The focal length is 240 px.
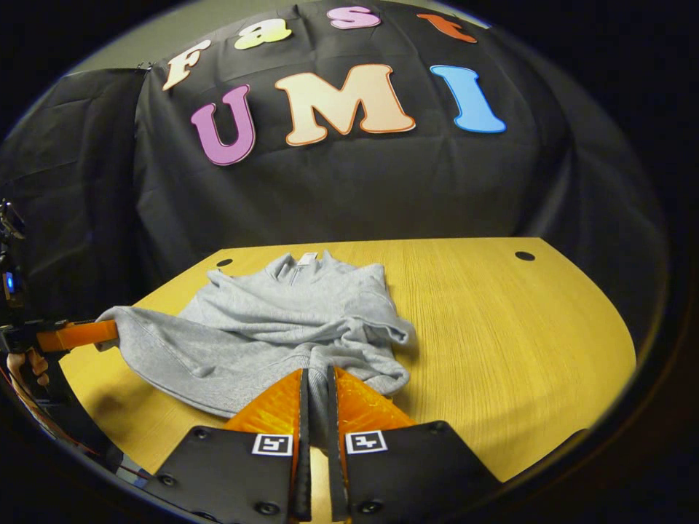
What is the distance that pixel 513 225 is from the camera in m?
0.611

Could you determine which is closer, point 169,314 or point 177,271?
point 169,314

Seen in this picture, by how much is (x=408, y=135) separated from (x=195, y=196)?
0.771 metres

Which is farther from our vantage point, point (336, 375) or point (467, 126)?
point (467, 126)

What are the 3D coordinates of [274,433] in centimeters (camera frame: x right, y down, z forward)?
(-2.6, 7.6, 6.5)

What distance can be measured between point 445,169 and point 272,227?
578mm

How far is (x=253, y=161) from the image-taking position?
63.3 cm

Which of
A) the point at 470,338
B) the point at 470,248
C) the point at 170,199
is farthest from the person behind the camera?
the point at 170,199

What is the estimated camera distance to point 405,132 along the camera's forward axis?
22.28 inches

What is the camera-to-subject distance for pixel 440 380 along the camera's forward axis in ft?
0.720

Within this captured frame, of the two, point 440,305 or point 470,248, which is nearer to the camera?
point 440,305

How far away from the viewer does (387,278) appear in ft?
1.609

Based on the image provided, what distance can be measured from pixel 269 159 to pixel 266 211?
7.53 inches

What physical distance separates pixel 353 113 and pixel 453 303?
602 millimetres

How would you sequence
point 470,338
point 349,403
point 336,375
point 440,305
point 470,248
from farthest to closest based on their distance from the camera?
point 470,248 > point 440,305 > point 470,338 > point 336,375 > point 349,403

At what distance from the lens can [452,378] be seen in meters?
0.218

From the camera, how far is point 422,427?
6.4 cm

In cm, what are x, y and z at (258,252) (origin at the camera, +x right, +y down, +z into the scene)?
(-29.6, -3.5, 72.5)

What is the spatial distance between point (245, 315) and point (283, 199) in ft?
1.566

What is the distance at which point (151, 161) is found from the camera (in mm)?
644

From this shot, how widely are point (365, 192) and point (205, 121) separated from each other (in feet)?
2.140

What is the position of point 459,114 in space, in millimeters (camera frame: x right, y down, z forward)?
(353, -498, 510)

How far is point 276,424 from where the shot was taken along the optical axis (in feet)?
0.231
